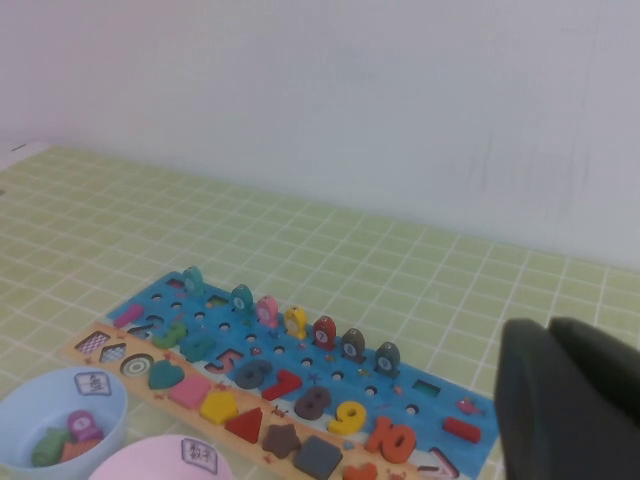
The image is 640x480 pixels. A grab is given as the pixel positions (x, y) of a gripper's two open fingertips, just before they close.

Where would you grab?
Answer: [[257, 331], [279, 307]]

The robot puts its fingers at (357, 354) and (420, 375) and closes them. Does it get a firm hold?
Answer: No

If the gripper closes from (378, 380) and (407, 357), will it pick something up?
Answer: Yes

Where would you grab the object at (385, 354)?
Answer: [[371, 356], [402, 376]]

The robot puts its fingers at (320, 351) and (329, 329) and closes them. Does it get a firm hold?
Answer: Yes

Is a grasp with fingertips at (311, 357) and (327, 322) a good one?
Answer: Yes

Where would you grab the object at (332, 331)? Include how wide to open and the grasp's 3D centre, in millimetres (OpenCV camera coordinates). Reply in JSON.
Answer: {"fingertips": [[314, 349], [340, 332]], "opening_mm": 40, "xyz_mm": [17, 102, 656]}

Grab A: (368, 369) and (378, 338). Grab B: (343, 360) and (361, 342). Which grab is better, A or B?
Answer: B

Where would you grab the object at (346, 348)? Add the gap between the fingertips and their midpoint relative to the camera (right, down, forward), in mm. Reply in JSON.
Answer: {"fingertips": [[338, 365], [365, 337]], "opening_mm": 55, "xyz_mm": [43, 111, 641]}

